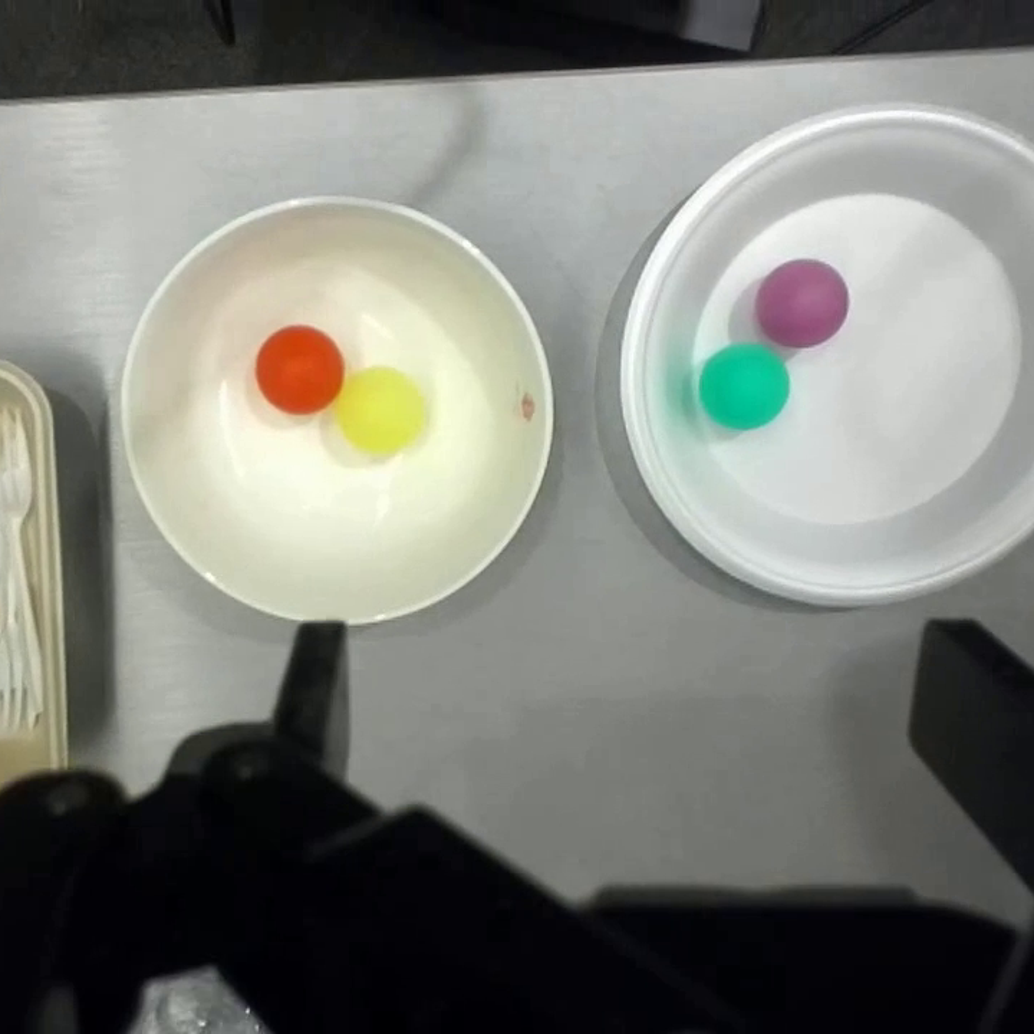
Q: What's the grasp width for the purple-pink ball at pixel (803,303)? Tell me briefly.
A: Just about 3.9 centimeters.
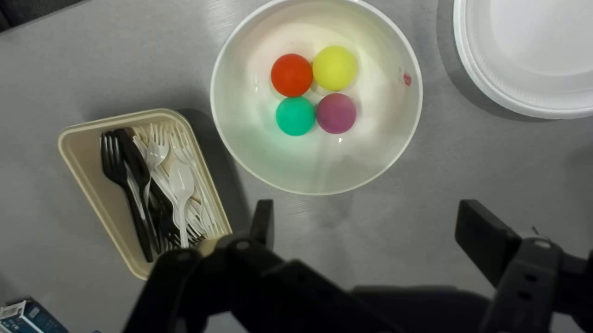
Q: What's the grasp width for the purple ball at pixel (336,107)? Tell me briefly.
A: Just about 3.9 centimeters.
